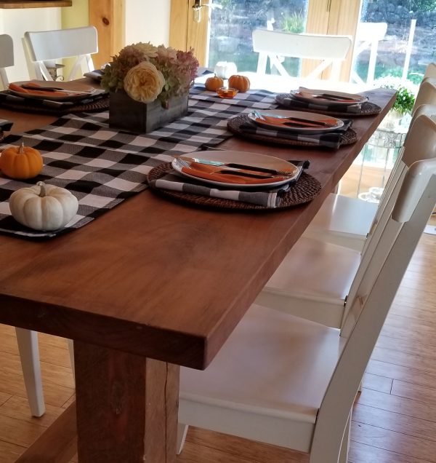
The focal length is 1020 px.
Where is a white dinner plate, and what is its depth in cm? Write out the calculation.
Position in the image: (240, 160)
Edge pixels: (173, 161), (298, 172)
Apparent size = sqrt((298 - 173)^2 + (172 - 161)^2) = 125 px
Physical size: about 27.2 cm
Distance from the camera = focal length * physical size / apparent size = 1020 * 27.2 / 125 = 222.0 cm
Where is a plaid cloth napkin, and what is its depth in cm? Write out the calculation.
Position in the image: (224, 193)
Edge pixels: (150, 184), (286, 190)
Apparent size = sqrt((286 - 150)^2 + (190 - 184)^2) = 136 px
Physical size: about 26.6 cm
Distance from the camera = focal length * physical size / apparent size = 1020 * 26.6 / 136 = 199.5 cm
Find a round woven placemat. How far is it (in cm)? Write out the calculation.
Position in the image: (288, 197)
Edge pixels: (151, 190), (315, 196)
Apparent size = sqrt((315 - 151)^2 + (196 - 190)^2) = 164 px
Physical size: about 32.9 cm
Distance from the camera = focal length * physical size / apparent size = 1020 * 32.9 / 164 = 204.6 cm
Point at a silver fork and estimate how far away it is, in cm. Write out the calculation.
Position in the image: (230, 170)
Edge pixels: (177, 161), (275, 175)
Apparent size = sqrt((275 - 177)^2 + (175 - 161)^2) = 99 px
Physical size: about 20.4 cm
Distance from the camera = focal length * physical size / apparent size = 1020 * 20.4 / 99 = 210.2 cm
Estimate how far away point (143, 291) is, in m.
1.619
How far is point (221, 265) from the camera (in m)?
1.728
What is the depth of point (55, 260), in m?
1.694
